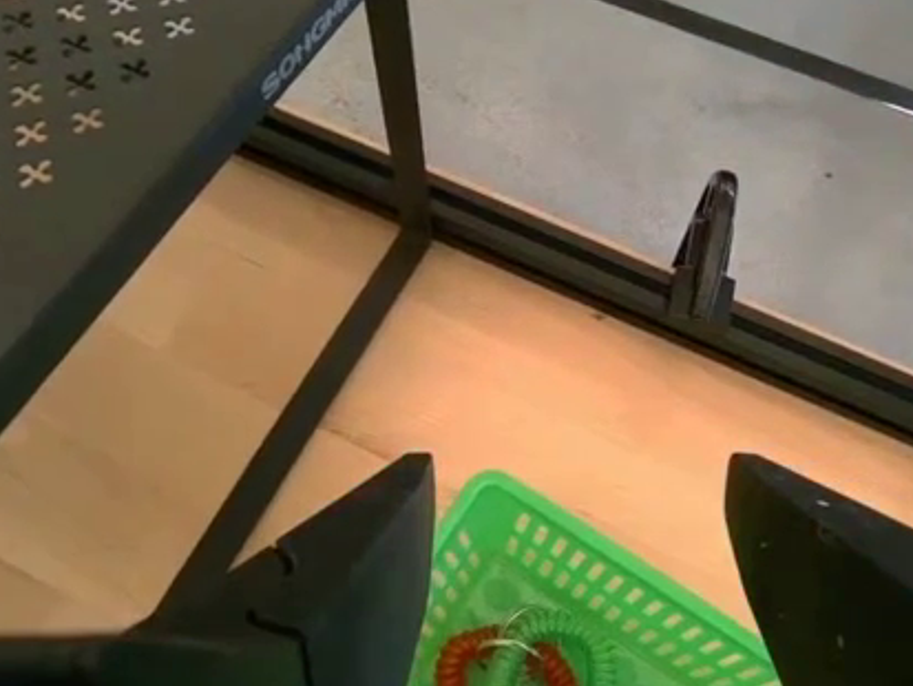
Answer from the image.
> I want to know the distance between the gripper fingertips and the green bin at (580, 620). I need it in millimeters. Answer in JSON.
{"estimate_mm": 157}
